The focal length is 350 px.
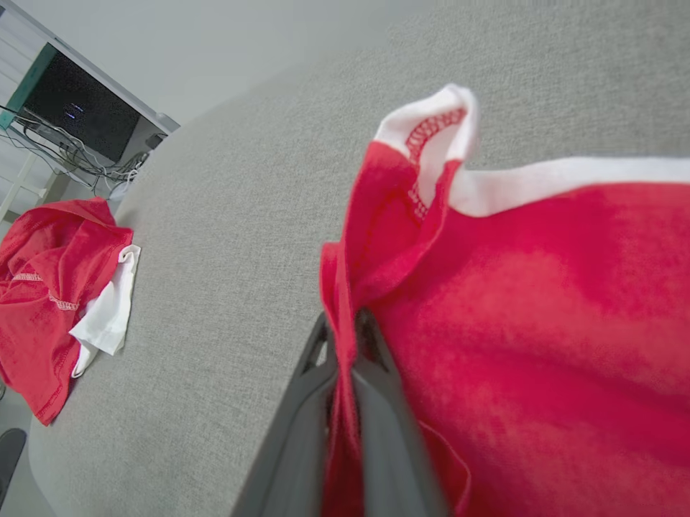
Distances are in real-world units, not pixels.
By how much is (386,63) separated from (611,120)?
16.5cm

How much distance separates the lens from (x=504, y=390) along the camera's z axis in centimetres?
10.5

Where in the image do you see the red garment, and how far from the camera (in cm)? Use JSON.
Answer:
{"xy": [562, 324], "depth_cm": 11.1}

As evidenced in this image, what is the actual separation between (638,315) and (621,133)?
0.080 meters

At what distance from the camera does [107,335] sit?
0.293 m

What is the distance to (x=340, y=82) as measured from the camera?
291 mm

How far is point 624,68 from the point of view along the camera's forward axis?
15.5 centimetres

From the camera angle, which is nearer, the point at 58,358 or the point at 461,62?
the point at 461,62

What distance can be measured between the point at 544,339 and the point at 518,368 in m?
0.012

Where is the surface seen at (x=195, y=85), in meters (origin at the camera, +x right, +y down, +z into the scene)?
(-0.366, -0.425, 0.892)

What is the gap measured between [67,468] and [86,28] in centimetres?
93.1

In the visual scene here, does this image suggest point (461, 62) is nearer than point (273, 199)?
Yes

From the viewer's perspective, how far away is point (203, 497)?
181 millimetres

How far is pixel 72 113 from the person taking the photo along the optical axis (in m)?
1.581

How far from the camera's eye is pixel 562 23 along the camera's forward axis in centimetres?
18.9

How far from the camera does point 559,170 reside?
0.142 metres

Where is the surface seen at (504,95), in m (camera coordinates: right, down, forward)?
(0.080, -0.082, 0.184)

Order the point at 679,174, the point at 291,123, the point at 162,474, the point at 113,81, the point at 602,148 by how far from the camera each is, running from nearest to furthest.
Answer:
the point at 679,174 → the point at 602,148 → the point at 162,474 → the point at 291,123 → the point at 113,81
